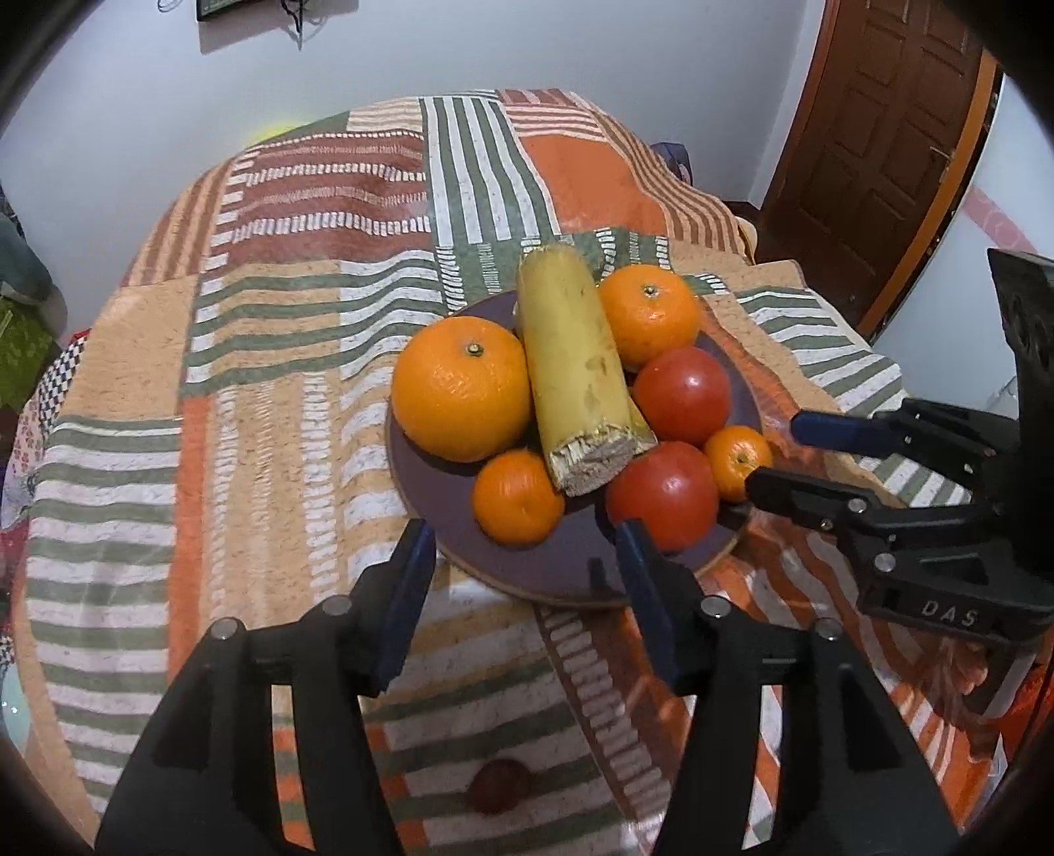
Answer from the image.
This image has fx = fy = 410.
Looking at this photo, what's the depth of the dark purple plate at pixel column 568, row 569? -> 15.9 centimeters
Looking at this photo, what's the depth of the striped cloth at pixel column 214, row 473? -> 17.7 centimeters
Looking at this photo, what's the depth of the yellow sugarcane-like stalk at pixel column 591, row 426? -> 13.8 centimeters
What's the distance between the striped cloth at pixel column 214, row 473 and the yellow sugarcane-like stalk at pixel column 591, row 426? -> 20.4 centimeters
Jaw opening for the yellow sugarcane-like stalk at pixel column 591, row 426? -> 3.6 centimeters
